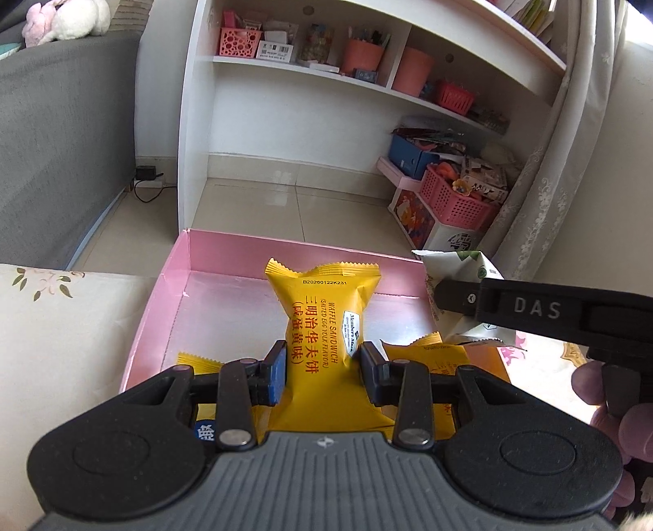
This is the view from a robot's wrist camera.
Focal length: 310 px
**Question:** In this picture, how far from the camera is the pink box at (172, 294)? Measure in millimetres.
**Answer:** Approximately 206 millimetres.

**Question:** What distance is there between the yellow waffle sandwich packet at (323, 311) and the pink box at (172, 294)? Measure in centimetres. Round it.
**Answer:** It comes to 13 centimetres.

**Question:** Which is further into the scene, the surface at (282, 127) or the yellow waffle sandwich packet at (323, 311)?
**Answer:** The surface at (282, 127) is farther.

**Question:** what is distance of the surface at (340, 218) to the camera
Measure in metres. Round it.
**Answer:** Roughly 1.02 metres from the viewpoint.

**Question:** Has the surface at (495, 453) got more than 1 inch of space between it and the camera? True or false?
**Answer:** True

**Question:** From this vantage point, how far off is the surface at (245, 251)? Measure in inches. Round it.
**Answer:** Its depth is about 10 inches.

